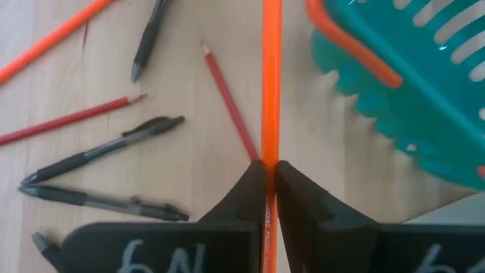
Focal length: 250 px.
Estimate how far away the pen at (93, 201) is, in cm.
20.4
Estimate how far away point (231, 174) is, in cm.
22.2
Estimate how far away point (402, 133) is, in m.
0.187
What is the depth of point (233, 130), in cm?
22.5
